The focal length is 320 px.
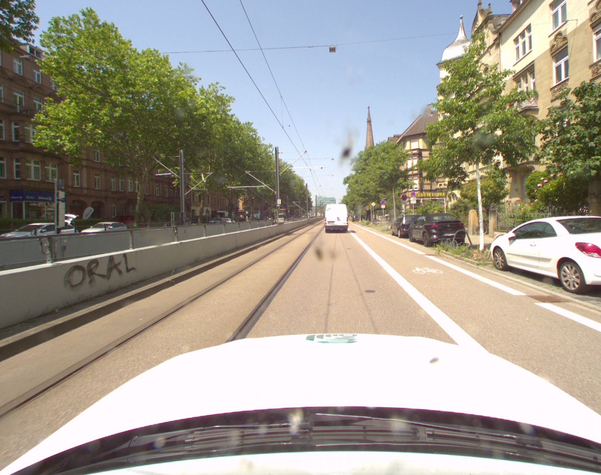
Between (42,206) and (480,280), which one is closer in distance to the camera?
(480,280)

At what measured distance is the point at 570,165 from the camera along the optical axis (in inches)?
348

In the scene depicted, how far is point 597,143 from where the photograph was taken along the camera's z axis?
329 inches

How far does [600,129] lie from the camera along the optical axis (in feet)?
27.5

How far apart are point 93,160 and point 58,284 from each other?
47600 mm

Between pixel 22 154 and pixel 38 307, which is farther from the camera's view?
pixel 22 154

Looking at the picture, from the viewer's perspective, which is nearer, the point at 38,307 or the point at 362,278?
the point at 38,307

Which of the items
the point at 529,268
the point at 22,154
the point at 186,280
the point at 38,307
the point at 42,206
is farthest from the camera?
the point at 42,206

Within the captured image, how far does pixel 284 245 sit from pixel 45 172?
3469 centimetres

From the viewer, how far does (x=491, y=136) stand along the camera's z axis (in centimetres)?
965

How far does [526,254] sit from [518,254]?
1.09ft

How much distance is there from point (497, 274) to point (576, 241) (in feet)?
7.82

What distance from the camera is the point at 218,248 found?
40.1ft

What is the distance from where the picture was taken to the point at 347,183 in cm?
6989

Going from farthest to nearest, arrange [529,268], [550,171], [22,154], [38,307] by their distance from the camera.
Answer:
[22,154] > [550,171] > [529,268] > [38,307]

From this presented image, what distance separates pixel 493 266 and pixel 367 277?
12.8 ft

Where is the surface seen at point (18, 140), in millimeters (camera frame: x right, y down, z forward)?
(-27764, -9651, 33453)

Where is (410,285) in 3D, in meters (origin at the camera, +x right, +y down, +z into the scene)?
(2.44, 1.02, 6.85)

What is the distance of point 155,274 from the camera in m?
8.05

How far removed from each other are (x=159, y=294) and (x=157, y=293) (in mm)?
164

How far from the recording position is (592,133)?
8537mm

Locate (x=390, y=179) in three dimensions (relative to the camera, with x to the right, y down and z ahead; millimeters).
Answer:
(7781, -4911, 26260)

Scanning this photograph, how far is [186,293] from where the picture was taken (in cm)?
680
